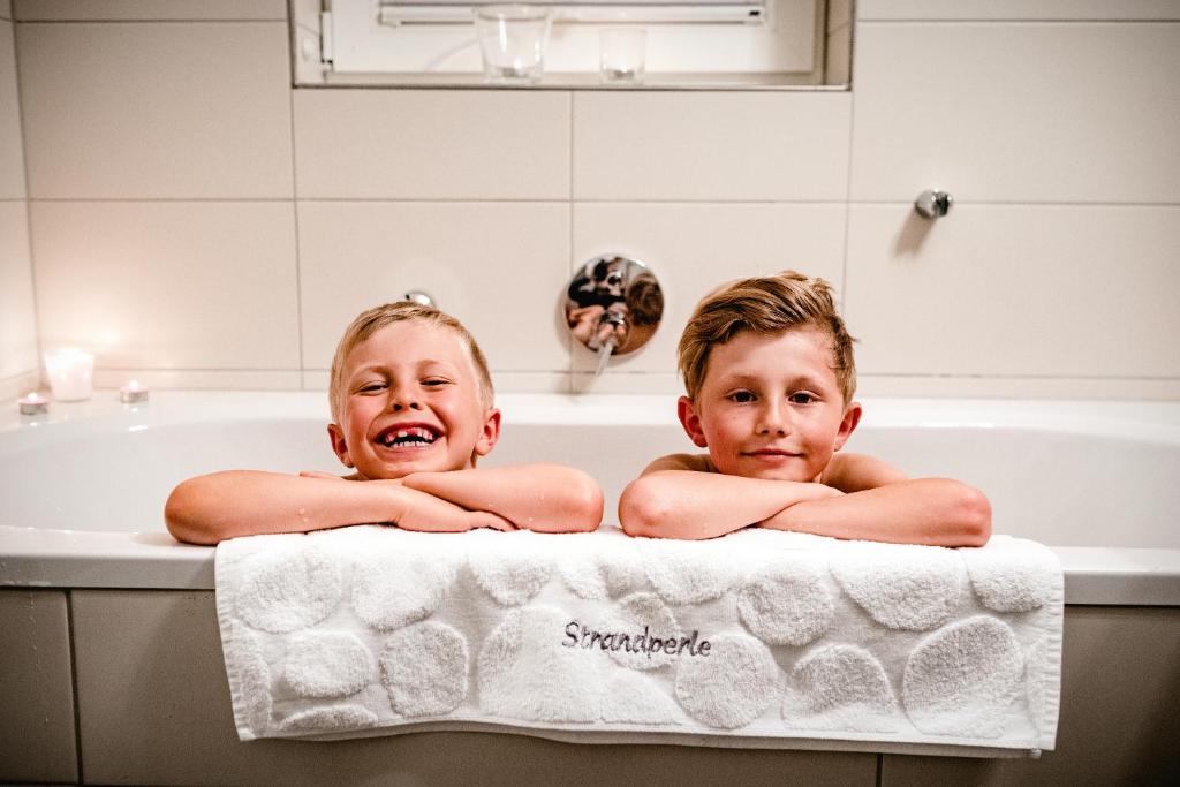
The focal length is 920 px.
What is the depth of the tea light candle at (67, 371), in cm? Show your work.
Endpoints: (69, 347), (69, 401)
True size ≈ 9.2 cm
Size in pixels = 401 − 347 = 54 px
Depth = focal length × true size ÷ size in pixels = 920 × 9.2 ÷ 54 = 156.7 cm
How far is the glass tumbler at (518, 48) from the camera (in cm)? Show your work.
Endpoints: (515, 5), (515, 82)
True size ≈ 12.8 cm
Size in pixels = 82 − 5 = 77 px
Depth = focal length × true size ÷ size in pixels = 920 × 12.8 ÷ 77 = 152.9 cm
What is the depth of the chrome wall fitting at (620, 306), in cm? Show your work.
Endpoints: (569, 335), (657, 277)
True size ≈ 18.0 cm
Size in pixels = √((657 − 569)² + (335 − 277)²) = 105 px
Depth = focal length × true size ÷ size in pixels = 920 × 18.0 ÷ 105 = 157.7 cm
